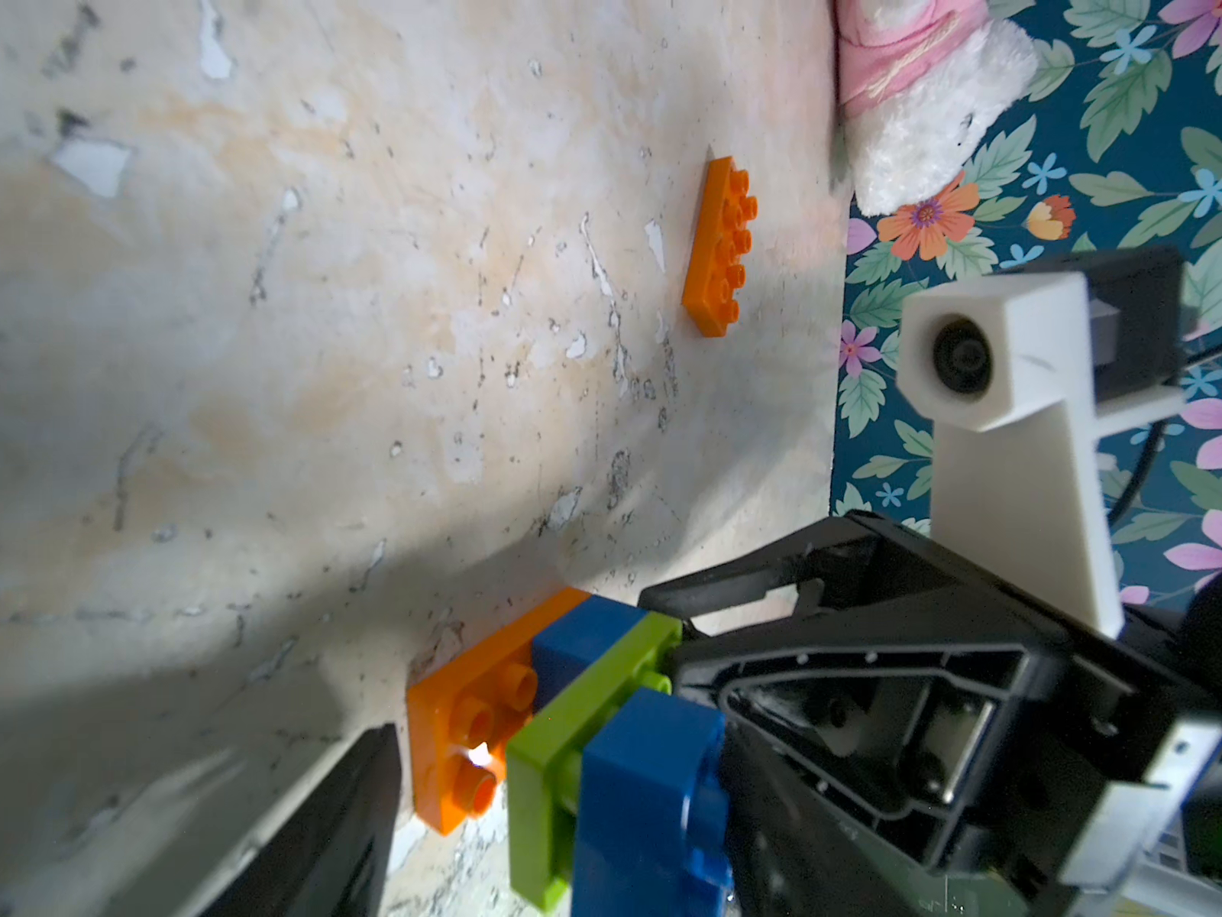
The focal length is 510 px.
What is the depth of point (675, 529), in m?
0.230
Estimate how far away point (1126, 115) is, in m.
0.465
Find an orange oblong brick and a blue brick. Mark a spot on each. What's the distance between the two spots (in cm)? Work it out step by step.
Orange oblong brick: at (470, 704), depth ≈ 10.9 cm
Blue brick: at (648, 864), depth ≈ 8.1 cm
Difference across the image ≈ 3.5 cm
Depth difference = 10.9 - 8.1 = 2.8 cm
Distance = √(difference across the image² + depth difference²) = √(3.5² + 2.8²) = 4.5 cm
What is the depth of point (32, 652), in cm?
6.5
